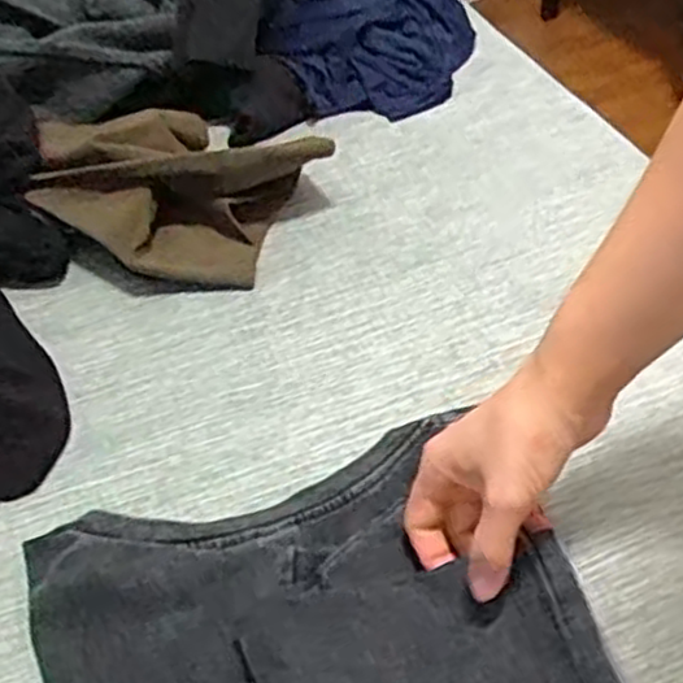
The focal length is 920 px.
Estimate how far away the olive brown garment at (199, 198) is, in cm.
73.5
